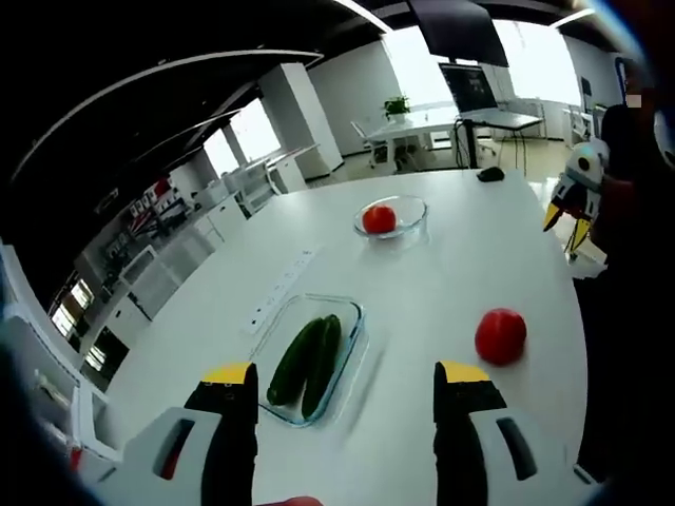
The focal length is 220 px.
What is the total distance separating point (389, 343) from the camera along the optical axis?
0.991 feet

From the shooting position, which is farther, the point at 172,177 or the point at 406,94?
the point at 172,177

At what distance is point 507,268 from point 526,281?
0.046 m

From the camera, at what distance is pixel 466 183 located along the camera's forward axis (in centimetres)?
59.4

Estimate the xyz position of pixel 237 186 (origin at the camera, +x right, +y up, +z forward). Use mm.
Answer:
(-1235, 825, 2283)

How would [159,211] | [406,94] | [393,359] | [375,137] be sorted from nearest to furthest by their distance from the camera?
[393,359] → [375,137] → [406,94] → [159,211]

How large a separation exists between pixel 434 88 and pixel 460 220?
4253 mm

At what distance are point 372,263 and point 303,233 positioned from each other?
0.995 feet

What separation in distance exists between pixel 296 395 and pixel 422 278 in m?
0.281

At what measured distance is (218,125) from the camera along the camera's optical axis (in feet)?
14.495

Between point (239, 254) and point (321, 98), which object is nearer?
point (239, 254)

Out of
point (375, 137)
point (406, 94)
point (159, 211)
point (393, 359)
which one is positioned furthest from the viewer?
point (159, 211)

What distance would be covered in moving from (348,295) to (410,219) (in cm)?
24.2

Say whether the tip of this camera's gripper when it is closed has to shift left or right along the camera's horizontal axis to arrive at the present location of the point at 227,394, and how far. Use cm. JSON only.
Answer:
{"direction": "left", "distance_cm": 4.6}

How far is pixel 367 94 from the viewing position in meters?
3.623

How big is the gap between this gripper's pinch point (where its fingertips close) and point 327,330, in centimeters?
19.3

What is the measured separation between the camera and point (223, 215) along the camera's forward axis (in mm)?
2107

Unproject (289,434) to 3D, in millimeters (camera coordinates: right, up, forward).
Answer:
(-75, -242, 227)

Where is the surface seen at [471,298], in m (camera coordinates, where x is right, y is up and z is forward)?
(0.198, -0.064, 0.304)

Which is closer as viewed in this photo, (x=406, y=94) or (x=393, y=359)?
(x=393, y=359)

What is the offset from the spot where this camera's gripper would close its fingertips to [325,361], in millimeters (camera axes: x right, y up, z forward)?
(-23, -88, 151)

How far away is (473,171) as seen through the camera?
65.2 cm

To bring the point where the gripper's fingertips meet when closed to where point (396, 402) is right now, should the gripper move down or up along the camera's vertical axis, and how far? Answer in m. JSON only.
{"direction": "down", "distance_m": 0.128}

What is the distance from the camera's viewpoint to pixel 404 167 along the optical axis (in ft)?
7.274

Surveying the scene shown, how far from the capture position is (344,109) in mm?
4005

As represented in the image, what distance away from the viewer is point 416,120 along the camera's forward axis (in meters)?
2.116

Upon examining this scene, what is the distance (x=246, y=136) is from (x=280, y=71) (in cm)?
203.5
